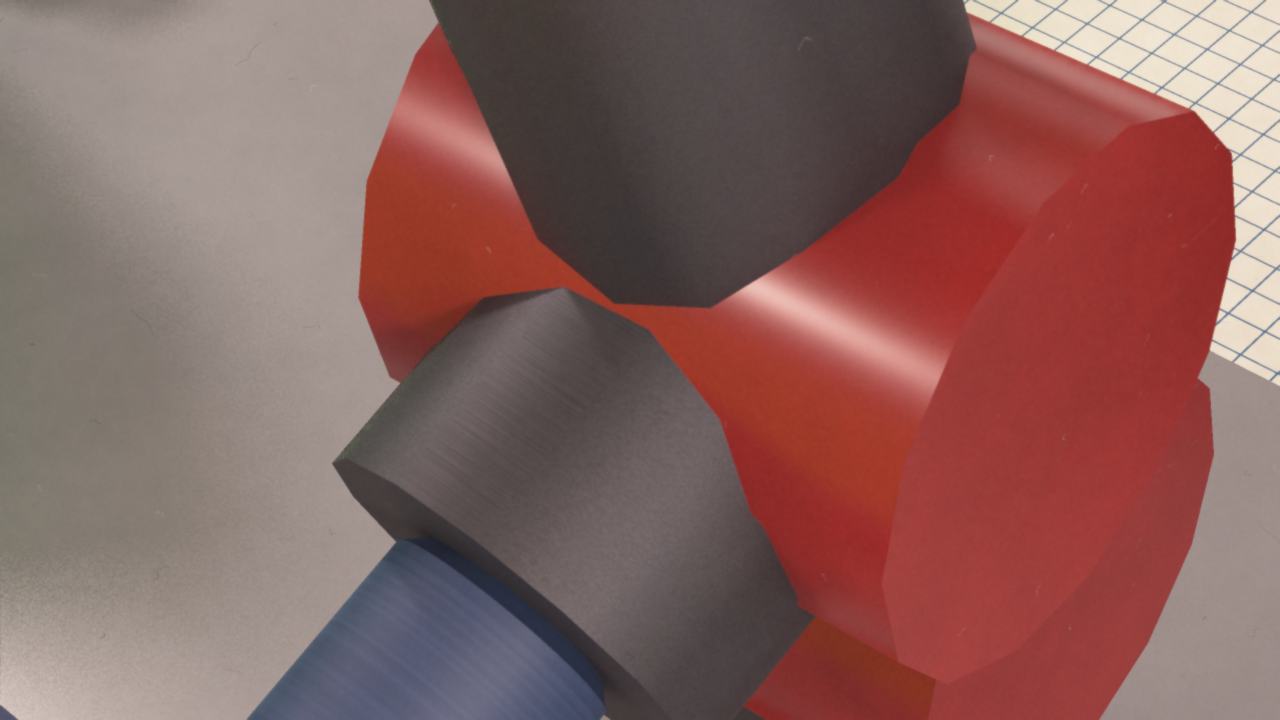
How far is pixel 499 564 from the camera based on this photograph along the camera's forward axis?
1.505 ft

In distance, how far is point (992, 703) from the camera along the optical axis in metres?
0.567

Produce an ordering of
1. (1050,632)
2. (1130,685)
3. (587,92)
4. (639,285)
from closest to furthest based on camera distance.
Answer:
(587,92), (639,285), (1050,632), (1130,685)

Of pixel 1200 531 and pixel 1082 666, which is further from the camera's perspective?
pixel 1200 531

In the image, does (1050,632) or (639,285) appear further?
(1050,632)

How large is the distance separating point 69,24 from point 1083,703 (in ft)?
1.555

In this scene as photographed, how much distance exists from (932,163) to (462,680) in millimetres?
101

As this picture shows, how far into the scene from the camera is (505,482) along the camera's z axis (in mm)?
459

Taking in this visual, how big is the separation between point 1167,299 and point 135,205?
1.538 ft

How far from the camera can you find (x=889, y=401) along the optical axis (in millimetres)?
443

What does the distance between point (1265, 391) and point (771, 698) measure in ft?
0.965

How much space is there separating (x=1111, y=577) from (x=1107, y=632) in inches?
0.59

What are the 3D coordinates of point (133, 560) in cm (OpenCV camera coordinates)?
(-12.6, 5.0, 80.3)

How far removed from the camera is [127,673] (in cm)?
77.5

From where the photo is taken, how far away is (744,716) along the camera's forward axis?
1.979 ft

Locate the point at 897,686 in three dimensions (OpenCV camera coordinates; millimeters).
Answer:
(44, 56, 548)

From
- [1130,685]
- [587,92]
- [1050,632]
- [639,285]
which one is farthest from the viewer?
[1130,685]

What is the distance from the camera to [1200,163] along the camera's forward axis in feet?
1.577

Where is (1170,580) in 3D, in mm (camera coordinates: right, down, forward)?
(101, 42, 613)

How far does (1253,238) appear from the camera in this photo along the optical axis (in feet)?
7.204

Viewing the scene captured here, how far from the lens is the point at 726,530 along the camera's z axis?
1.519ft

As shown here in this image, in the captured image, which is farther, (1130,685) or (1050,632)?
(1130,685)

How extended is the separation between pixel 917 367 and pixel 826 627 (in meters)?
0.121
